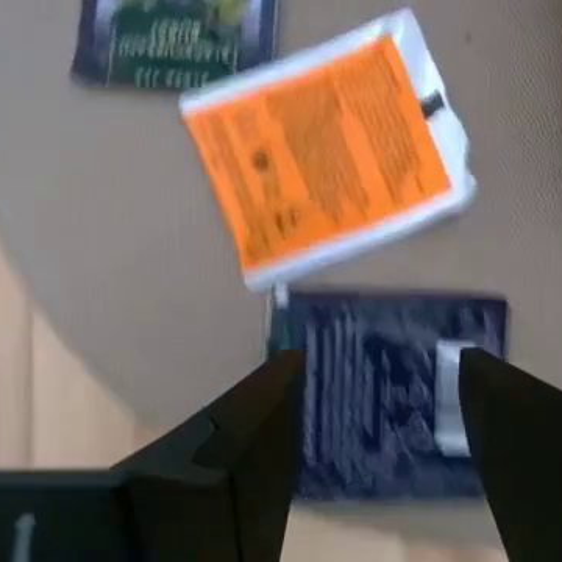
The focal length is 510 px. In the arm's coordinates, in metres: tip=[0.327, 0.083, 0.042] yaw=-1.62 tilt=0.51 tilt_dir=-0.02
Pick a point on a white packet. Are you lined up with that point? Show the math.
White packet: pixel (288, 127)
Where the gripper would land: (375, 372)
Gap right in the image: about -0.027 m
Gap up in the image: about 0.077 m
Image right, in the arm's axes = (cos(yaw), sin(yaw)) = (cos(-1.62), sin(-1.62)) = (-0.049, -0.999)
Image up, in the arm's axes = (-sin(yaw), cos(yaw)) = (0.999, -0.049)
Move = gap right * image right + gap up * image up = -0.027 * (-0.049, -0.999) + 0.077 * (0.999, -0.049) = (0.078, 0.023) m
New position = tip + move = (0.327, 0.083) + (0.078, 0.023) = (0.405, 0.106) m
Distance to move = sqrt(0.078^2 + 0.023^2) = 0.081 m
Lined up (within 0.02 m)? 0.081 >= 0.02, so no
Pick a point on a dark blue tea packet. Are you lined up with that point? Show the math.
Dark blue tea packet: pixel (155, 44)
Where the gripper would land: (375, 372)
Gap right in the image: about -0.070 m
Gap up in the image: about 0.106 m
Image right, in the arm's axes = (cos(yaw), sin(yaw)) = (cos(-1.62), sin(-1.62)) = (-0.049, -0.999)
Image up, in the arm's axes = (-sin(yaw), cos(yaw)) = (0.999, -0.049)
Move = gap right * image right + gap up * image up = -0.070 * (-0.049, -0.999) + 0.106 * (0.999, -0.049) = (0.109, 0.065) m
New position = tip + move = (0.327, 0.083) + (0.109, 0.065) = (0.436, 0.148) m
Distance to move = sqrt(0.109^2 + 0.065^2) = 0.127 m
Lined up (within 0.02 m)? 0.127 >= 0.02, so no
